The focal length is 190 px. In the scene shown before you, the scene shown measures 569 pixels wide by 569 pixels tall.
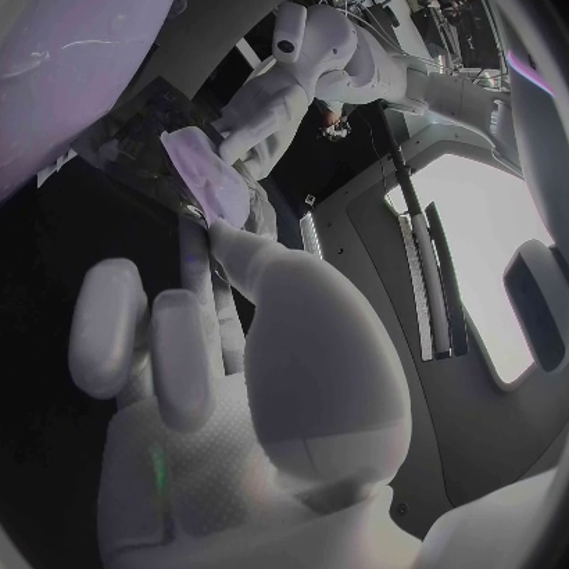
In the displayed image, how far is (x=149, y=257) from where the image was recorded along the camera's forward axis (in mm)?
533

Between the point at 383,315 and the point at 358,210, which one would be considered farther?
the point at 358,210

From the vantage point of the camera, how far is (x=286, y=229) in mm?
2056

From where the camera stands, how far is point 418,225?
1.657 ft

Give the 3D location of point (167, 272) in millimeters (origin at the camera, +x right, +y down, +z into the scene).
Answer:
(-419, -35, 587)

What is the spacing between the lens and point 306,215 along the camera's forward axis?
9.244 ft

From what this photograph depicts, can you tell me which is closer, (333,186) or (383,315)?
(383,315)

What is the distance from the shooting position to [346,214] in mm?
2342

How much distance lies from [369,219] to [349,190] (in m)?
0.658

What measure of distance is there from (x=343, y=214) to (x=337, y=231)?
0.813ft

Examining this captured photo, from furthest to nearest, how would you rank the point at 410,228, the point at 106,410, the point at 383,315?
the point at 383,315 > the point at 410,228 > the point at 106,410

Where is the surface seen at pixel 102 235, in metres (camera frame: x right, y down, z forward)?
(-0.551, -0.125, 0.388)

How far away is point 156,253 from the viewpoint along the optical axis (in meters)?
0.564

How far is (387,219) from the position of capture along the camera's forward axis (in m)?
1.918

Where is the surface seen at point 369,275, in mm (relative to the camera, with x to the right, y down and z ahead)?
(842, -71, 1758)

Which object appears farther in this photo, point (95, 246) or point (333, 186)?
point (333, 186)

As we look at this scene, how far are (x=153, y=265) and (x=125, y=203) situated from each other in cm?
22.1

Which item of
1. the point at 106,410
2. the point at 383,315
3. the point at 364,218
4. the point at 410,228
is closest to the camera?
the point at 106,410

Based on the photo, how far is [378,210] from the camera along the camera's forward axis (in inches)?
81.24

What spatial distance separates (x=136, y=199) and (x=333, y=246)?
2.027m

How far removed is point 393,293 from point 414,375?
599 mm

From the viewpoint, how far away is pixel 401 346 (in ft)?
4.296

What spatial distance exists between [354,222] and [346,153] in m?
0.937
